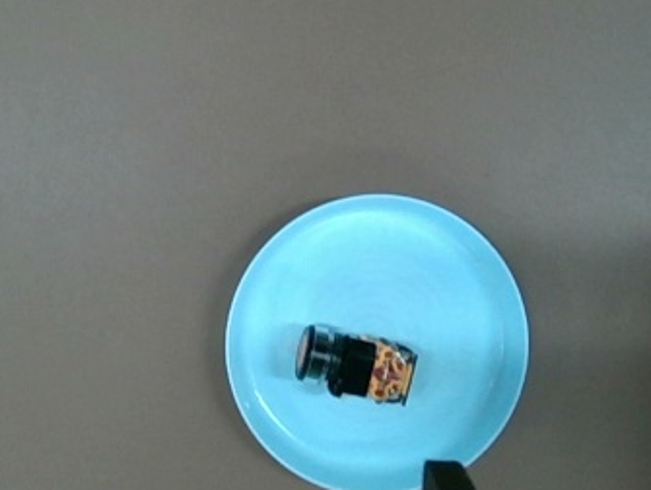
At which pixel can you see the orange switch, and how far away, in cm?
(360, 362), 45.5 cm

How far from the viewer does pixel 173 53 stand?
1.512 ft

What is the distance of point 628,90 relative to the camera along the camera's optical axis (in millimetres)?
497

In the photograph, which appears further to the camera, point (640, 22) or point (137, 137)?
point (640, 22)

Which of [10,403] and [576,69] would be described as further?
[576,69]

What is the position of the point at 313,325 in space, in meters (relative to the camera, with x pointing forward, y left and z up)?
(0.461, 0.008, -0.049)

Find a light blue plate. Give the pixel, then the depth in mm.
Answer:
(453, 277), 487 mm

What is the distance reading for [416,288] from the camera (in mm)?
485

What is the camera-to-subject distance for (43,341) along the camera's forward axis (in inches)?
18.21

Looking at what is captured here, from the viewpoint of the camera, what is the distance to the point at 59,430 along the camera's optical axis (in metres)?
0.467

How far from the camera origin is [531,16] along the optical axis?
0.487 metres

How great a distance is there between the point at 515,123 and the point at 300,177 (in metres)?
0.142

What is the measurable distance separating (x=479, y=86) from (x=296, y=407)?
9.19 inches

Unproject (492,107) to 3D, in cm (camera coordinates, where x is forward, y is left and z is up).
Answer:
(48.8, -10.5, 8.7)

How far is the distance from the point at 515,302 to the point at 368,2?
0.680 ft

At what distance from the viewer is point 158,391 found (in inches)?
18.64

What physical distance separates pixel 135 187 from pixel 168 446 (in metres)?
0.166

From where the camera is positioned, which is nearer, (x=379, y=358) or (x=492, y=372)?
(x=379, y=358)

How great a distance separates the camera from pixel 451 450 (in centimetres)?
48.9
